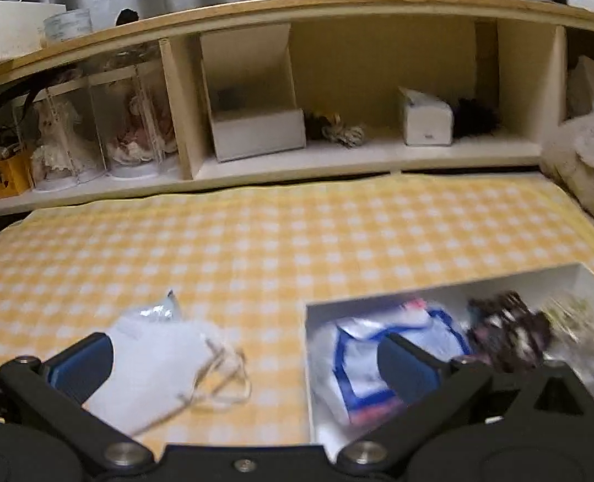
How far into the scene is pixel x=244, y=328, counting from the camera?
approximately 16.4 inches
In the actual world, pixel x=452, y=138 is how far from pixel x=446, y=259?
approximately 13.5 inches
Let me know the depth of pixel x=10, y=202.
approximately 28.1 inches
Distance from pixel x=244, y=328 to pixel x=186, y=21?
approximately 18.2 inches
